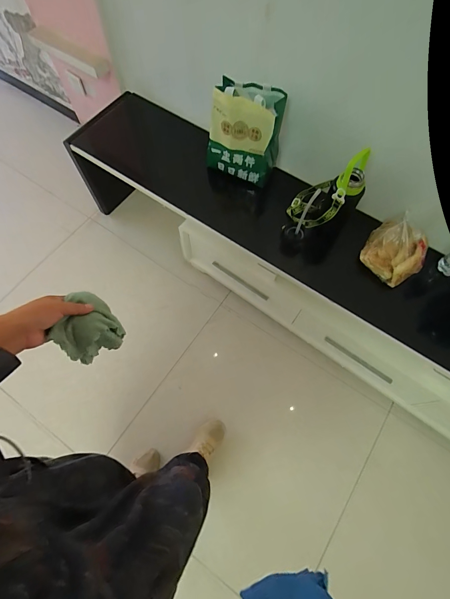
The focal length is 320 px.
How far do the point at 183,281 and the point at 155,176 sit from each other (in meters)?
0.486

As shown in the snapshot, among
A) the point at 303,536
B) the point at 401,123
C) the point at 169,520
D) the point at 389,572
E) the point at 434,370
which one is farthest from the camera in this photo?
the point at 389,572

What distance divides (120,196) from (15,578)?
1603mm

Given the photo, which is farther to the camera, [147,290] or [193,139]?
[147,290]

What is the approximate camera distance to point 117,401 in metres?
1.306

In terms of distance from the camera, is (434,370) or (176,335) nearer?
(434,370)

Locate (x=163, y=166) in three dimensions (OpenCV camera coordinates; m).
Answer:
(-0.256, -0.557, 1.324)

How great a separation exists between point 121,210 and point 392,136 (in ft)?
4.401

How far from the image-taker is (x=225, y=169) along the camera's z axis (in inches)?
45.78

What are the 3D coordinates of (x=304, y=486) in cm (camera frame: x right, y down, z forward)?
(31.7, 74.3, 125.2)

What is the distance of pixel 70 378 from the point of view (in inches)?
52.59

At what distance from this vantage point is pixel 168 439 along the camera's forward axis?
123.3 centimetres

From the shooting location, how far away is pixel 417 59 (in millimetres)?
1109

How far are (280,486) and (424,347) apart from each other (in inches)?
31.72

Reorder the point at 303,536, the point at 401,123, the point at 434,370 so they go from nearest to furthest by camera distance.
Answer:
the point at 434,370 < the point at 303,536 < the point at 401,123

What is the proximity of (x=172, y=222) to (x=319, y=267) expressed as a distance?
29.54 inches

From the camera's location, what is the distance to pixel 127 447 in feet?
4.004

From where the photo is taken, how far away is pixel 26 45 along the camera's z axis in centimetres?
177.7

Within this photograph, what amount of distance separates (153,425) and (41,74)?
85.69 inches

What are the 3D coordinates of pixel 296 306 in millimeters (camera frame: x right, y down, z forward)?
(278, 26, 1235)

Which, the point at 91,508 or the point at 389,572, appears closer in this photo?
the point at 91,508

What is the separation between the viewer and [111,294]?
157.7 centimetres

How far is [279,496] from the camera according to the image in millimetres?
1252
